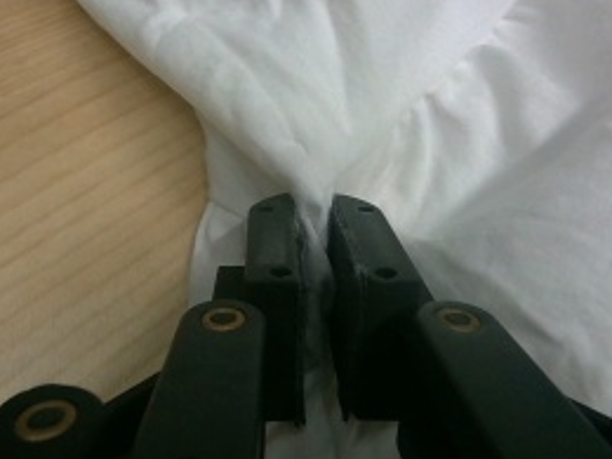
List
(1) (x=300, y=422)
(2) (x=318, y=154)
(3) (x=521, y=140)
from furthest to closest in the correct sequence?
(3) (x=521, y=140) > (2) (x=318, y=154) > (1) (x=300, y=422)

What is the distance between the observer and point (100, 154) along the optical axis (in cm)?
12.7

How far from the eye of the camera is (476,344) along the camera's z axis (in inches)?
2.67

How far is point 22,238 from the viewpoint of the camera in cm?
11.1

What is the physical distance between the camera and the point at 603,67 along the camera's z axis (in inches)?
7.42

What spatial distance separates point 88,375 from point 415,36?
0.439ft

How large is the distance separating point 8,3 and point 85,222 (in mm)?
81

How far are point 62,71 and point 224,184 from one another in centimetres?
6.4

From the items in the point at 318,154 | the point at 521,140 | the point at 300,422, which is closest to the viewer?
the point at 300,422

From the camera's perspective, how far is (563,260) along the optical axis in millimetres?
137

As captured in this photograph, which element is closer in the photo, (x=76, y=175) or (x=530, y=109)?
(x=76, y=175)

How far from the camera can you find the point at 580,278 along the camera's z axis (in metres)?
0.14

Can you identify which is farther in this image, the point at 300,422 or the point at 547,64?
the point at 547,64

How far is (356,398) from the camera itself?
8.1 cm

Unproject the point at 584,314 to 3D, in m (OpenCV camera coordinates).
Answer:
(0.066, 0.020, 0.128)

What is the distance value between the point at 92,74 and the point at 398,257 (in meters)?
0.10

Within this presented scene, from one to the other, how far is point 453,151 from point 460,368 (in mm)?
100

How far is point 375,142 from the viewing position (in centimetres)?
13.9

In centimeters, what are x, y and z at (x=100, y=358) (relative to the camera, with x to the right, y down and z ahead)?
(-4.3, 2.7, 10.4)

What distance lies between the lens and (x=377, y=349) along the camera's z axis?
79 mm

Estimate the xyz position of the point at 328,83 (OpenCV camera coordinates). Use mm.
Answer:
(6, -38, 134)

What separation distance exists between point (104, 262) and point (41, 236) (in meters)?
0.02
